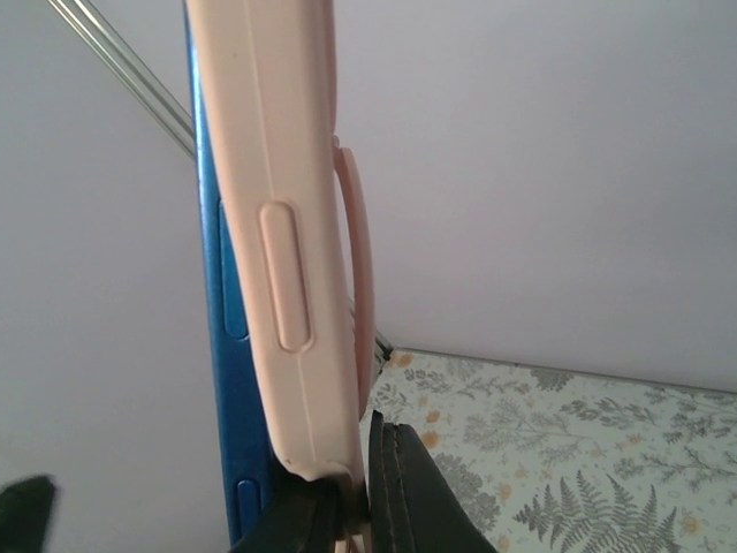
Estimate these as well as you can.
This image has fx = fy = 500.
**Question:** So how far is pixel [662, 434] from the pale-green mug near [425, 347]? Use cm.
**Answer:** Pale-green mug not found.

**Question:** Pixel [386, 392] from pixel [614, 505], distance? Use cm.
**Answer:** 38.6

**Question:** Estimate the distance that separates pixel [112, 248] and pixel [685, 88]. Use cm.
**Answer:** 62.2

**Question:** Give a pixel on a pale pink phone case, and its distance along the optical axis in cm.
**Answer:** [290, 173], 4.9 cm

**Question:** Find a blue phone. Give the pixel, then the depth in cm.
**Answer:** [236, 375], 6.4 cm

